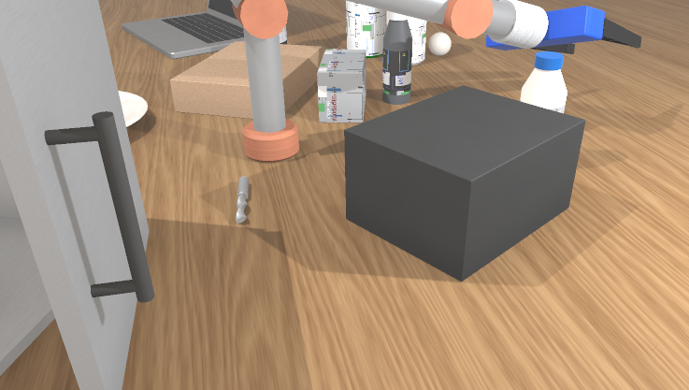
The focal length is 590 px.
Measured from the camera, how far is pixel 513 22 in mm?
698

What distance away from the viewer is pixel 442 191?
1.601 ft

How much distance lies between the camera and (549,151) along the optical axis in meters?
0.536

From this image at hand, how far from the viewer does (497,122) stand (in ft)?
1.849

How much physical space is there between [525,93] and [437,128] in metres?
0.166

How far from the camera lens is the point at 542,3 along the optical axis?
1530 millimetres

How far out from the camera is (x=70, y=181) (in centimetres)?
34.8

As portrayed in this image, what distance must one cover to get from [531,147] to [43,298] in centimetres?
43.1

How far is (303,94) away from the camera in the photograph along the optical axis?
942mm

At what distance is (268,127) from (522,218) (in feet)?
1.067

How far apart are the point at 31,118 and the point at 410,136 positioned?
12.85 inches

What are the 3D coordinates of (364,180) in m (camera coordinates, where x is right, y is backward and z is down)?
(0.019, -0.561, -0.014)

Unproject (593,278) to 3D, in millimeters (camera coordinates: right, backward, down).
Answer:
(218, -510, 73)

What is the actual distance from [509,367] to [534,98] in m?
0.340

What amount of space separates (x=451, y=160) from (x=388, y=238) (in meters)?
0.110

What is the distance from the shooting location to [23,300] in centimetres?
48.6

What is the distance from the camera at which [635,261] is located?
1.740 ft

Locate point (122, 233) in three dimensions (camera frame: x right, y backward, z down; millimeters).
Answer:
(-129, -346, 22)
